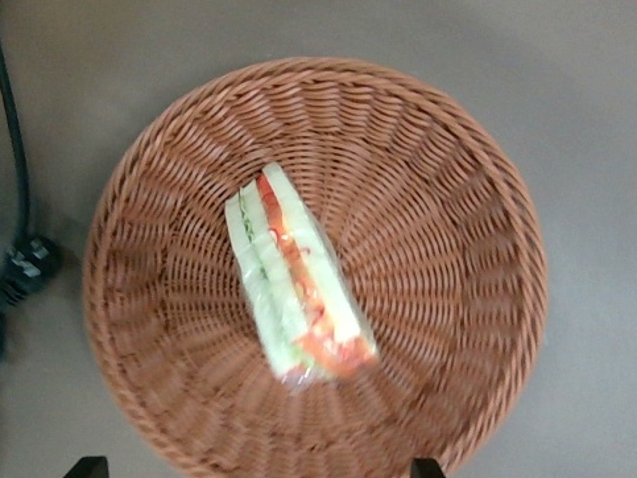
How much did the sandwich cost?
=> Can't tell from the photo.
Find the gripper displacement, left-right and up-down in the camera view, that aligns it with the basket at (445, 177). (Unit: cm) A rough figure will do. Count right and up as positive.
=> [11, 10]
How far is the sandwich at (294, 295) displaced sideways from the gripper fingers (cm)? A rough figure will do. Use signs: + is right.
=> 1
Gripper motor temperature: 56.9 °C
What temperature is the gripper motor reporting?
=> 56.9 °C
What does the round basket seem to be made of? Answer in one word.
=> Wicker
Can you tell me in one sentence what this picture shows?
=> A wrapped sandwich lies in a round brown woven basket on a plain grey surface, with a black cable at the left edge.
